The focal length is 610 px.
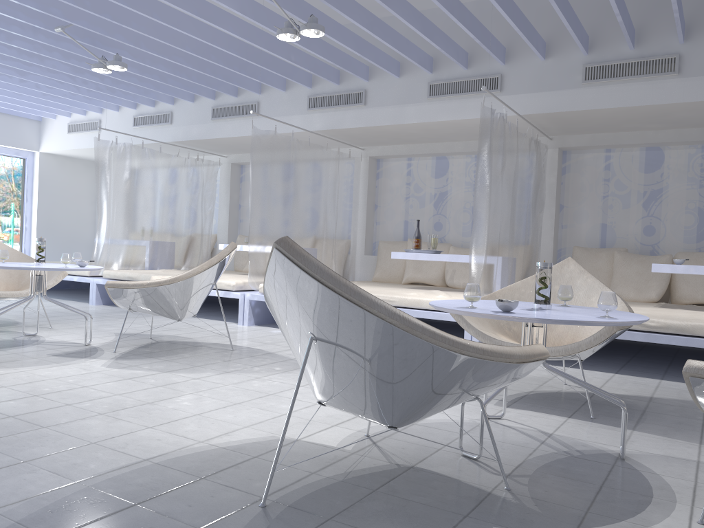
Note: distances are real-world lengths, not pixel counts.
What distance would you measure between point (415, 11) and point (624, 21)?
1510 mm

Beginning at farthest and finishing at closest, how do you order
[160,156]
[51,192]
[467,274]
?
[51,192], [160,156], [467,274]

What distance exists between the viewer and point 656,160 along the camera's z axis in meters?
5.86

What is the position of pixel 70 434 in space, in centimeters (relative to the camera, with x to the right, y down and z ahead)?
(-104, 63, 225)

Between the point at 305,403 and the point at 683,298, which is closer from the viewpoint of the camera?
the point at 305,403

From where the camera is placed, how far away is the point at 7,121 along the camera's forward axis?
866 cm

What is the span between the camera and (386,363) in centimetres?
167

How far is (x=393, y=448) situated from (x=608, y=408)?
1.39 meters

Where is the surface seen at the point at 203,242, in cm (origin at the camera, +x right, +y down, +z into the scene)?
(-201, -29, 827)

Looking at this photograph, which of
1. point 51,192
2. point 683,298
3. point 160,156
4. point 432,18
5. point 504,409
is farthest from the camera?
point 51,192

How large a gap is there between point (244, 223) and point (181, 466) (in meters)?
6.76

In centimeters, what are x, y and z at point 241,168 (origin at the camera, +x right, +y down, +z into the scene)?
(-156, -135, 859)

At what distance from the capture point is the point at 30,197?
914cm

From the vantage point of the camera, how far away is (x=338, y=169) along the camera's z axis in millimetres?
6877

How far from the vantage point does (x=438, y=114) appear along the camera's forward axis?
575 centimetres

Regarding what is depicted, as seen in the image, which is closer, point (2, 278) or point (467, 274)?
point (2, 278)

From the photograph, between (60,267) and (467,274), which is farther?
(467,274)

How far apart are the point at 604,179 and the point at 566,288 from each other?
3.96 metres

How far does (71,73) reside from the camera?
21.0 ft

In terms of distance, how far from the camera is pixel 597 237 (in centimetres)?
613

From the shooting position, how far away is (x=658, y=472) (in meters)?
2.14

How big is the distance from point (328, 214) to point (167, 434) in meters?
4.63

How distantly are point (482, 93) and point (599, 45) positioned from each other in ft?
3.36
